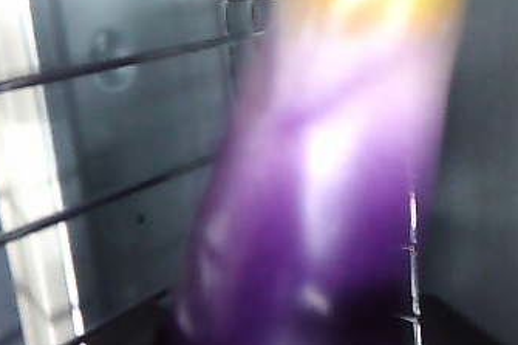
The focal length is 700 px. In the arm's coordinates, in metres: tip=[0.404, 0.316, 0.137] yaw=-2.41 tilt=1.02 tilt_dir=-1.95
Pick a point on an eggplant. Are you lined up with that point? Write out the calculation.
Eggplant: pixel (316, 234)
Going straight down, the gripper lands at: (294, 321)
Error right in the image ≈ -0.010 m (as if seen from straight overhead; perspective puts the point's pixel right of the landing spot)
Error up in the image ≈ 0.017 m
Image right, in the arm's axes = (cos(yaw), sin(yaw)) = (cos(-2.41), sin(-2.41)) = (-0.744, -0.668)
Image up, in the arm's axes = (-sin(yaw), cos(yaw)) = (0.668, -0.744)
Move = error right × image right + error up × image up = -0.010 × (-0.744, -0.668) + 0.017 × (0.668, -0.744) = (0.019, -0.006) m
Target = tip + move = (0.404, 0.316) + (0.019, -0.006) = (0.423, 0.310) m
Length of the move = √(0.019² + (-0.006)²) = 0.01992 m
Lined up (within 0.02 m)? 0.01992 < 0.02, so yes
